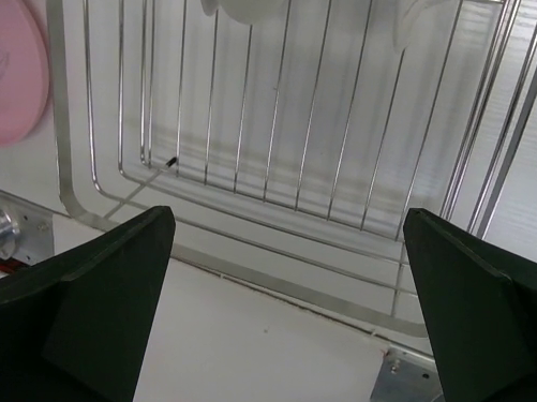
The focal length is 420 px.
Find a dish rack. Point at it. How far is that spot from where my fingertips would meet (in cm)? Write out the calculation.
Where the fingertips would meet: pixel (285, 216), depth: about 14.9 cm
Dish rack: pixel (291, 138), depth: about 37.2 cm
Forward = object depth - fingertip depth = 37.2 - 14.9 = 22.3 cm
Right of the fingertips: about 0.1 cm
Down from the fingertips: about -3.6 cm
Distance = sqrt(forward^2 + right^2 + down^2) = sqrt(22.3^2 + 0.1^2 + (-3.6)^2) = 22.6 cm
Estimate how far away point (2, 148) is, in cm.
50.0
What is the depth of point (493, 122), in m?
0.32
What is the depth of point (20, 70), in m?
0.45
